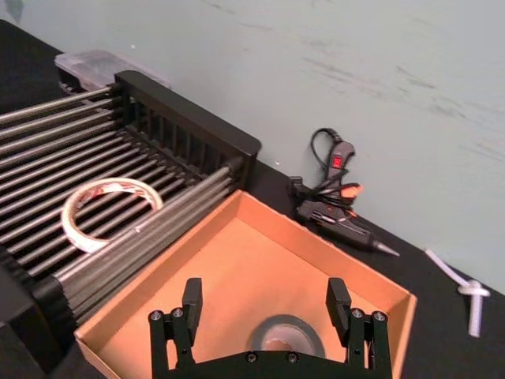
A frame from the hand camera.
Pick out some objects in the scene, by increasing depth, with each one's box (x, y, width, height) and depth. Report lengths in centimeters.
- gray tape roll: [249, 314, 76, 44], 24.8 cm
- orange cardboard box: [75, 191, 342, 188], 32.1 cm
- white tape roll: [61, 178, 102, 75], 32.1 cm
- white plastic strip: [425, 249, 65, 89], 32.9 cm
- black soldering iron: [290, 128, 109, 128], 35.8 cm
- black metal roller rack: [0, 71, 260, 301], 41.1 cm
- clear plastic container: [54, 50, 116, 41], 46.3 cm

